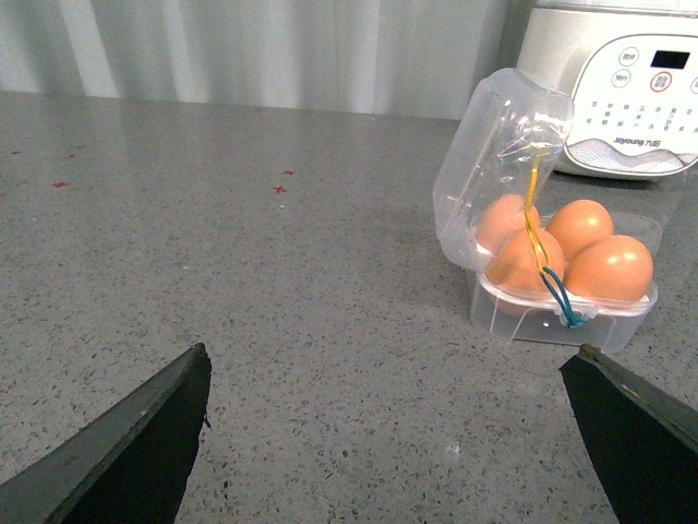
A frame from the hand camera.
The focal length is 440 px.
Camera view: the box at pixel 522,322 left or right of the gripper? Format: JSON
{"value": "right"}

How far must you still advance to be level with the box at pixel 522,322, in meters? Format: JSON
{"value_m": 0.123}

